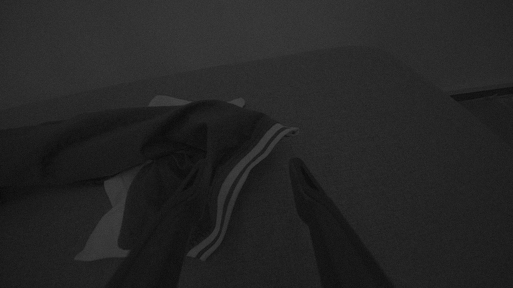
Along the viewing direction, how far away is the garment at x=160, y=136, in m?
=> 0.185
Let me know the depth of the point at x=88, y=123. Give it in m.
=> 0.188
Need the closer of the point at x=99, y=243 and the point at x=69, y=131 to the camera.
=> point at x=99, y=243
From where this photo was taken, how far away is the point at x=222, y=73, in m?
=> 0.367
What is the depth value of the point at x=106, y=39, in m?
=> 0.471
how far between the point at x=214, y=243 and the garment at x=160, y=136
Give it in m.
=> 0.111
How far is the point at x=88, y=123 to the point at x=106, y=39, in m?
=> 0.440
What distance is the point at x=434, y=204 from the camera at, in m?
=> 0.172
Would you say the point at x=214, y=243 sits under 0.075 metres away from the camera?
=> nope
